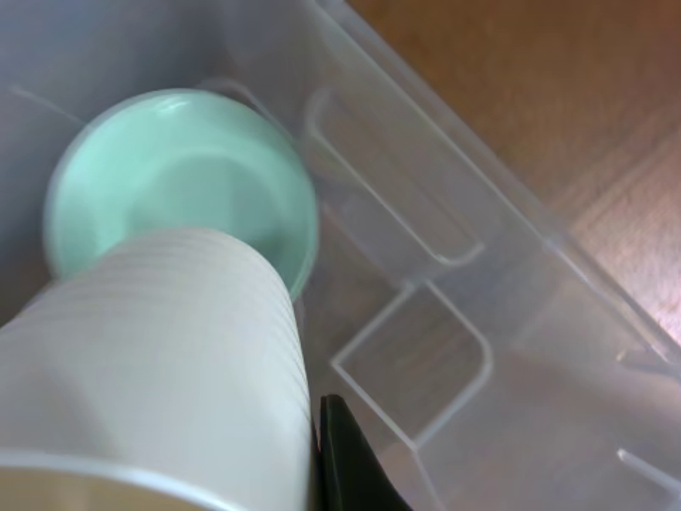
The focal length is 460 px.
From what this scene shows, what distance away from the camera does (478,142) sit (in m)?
0.289

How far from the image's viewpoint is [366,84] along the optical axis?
0.287 m

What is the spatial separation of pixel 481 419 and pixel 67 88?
0.322 meters

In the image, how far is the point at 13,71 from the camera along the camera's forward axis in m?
0.273

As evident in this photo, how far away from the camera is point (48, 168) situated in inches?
10.63

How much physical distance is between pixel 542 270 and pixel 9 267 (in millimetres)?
322

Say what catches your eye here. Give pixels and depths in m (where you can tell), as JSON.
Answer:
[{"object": "green cup", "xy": [180, 185], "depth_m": 0.250}, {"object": "white ribbed cup", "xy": [145, 371]}]

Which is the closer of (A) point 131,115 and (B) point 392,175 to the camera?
(A) point 131,115

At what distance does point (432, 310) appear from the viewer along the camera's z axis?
28.0cm

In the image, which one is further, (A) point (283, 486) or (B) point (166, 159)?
(B) point (166, 159)

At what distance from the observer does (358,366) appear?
27.4 cm

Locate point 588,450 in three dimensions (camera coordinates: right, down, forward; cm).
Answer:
(14.8, 11.7, 28.1)

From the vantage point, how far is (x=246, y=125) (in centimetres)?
22.2

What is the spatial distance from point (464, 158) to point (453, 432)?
0.542 feet

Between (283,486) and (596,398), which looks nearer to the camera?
(283,486)

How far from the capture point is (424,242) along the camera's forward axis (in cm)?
28.3

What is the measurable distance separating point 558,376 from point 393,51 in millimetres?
223

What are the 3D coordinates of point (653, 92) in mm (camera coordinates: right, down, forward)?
(197, -103, 299)
